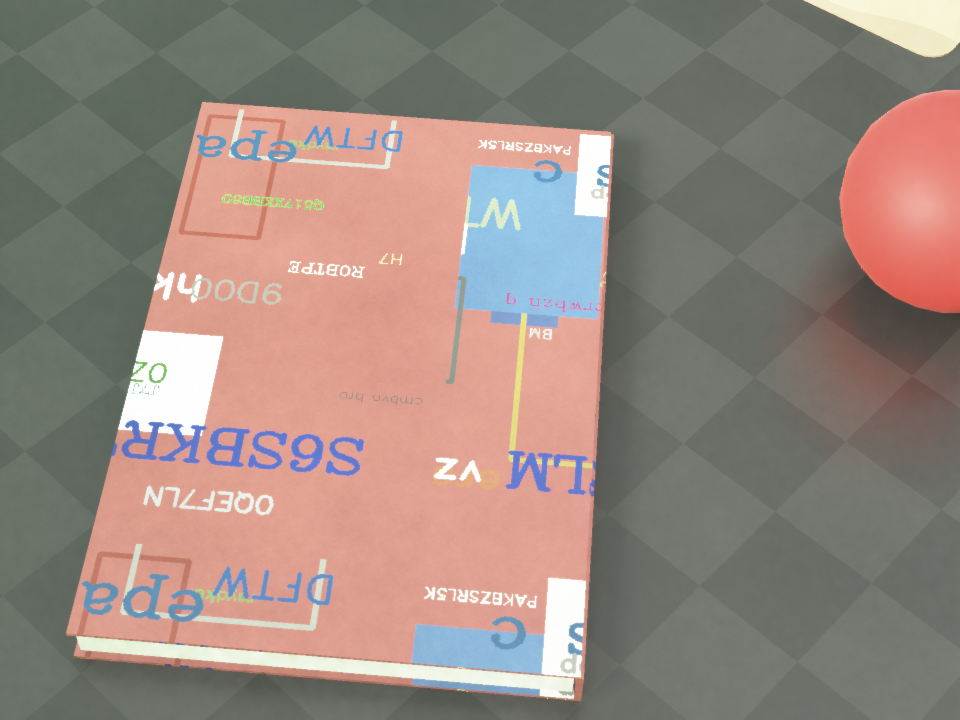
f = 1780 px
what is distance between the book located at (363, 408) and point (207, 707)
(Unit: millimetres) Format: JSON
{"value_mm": 98}

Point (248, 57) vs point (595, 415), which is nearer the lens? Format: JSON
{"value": "point (595, 415)"}

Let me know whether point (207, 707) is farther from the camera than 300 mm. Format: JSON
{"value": true}

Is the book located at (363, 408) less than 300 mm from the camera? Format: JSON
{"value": false}

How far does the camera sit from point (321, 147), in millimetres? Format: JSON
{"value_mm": 583}

